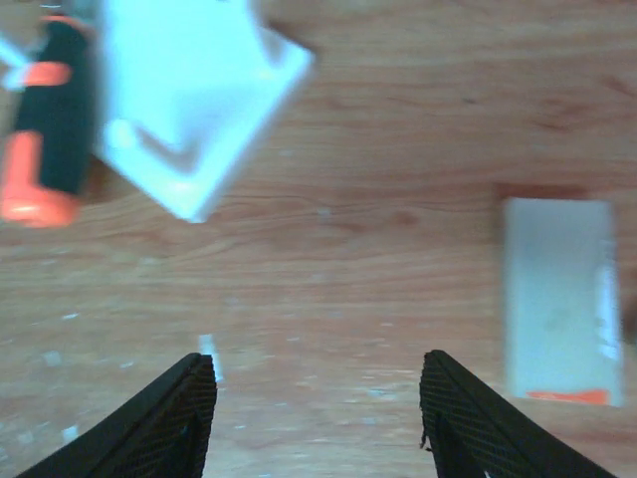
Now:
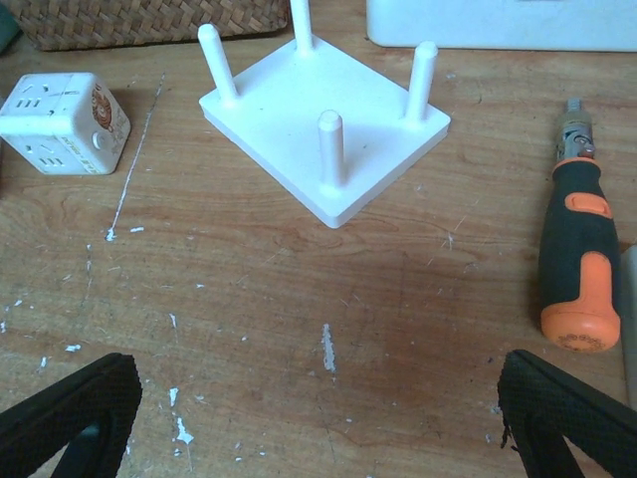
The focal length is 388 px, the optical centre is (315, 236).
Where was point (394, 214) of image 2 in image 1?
[262, 193]
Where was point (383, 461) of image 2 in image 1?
[276, 458]
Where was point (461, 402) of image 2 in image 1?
[344, 391]
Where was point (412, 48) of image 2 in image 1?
out of view
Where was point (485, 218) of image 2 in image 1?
[361, 180]
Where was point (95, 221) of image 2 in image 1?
out of view
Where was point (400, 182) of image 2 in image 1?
[265, 149]
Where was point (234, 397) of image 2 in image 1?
hidden
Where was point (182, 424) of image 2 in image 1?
hidden
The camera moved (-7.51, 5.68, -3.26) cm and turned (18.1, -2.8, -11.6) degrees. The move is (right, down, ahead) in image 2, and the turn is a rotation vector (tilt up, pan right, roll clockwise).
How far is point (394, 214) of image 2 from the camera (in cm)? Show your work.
Same point in image 1: (262, 193)
Lens distortion: small
With the camera's turn undone = (262, 193) rotated by (-18.1, 2.8, 11.6) degrees = (278, 308)
Disparity in x = 278 − 394 = -116 px
Pixels from centre = 278 − 315 = -37 px
Depth = (focal length × move right − pixels from centre × move ahead) ÷ disparity = (388 × (-7.51) − (-37) × (-3.26)) ÷ (-116) = (-2913.88 − 120.62) ÷ (-116) = -3034.5 ÷ (-116) = 26.2 cm
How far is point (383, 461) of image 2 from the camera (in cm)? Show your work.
Same point in image 1: (276, 458)
Lens distortion: small
With the camera's turn undone = (276, 458) rotated by (-18.1, 2.8, 11.6) degrees = (216, 645)
Disparity in y = 645 − 461 = 184 px
Pixels from centre = 645 − 236 = 409 px
Depth = (focal length × move down − pixels from centre × move ahead) ÷ disparity = (388 × 5.68 − 409 × (-3.26)) ÷ 184 = (2203.84 − (-1333.34)) ÷ 184 = 3537.18 ÷ 184 = 19.2 cm
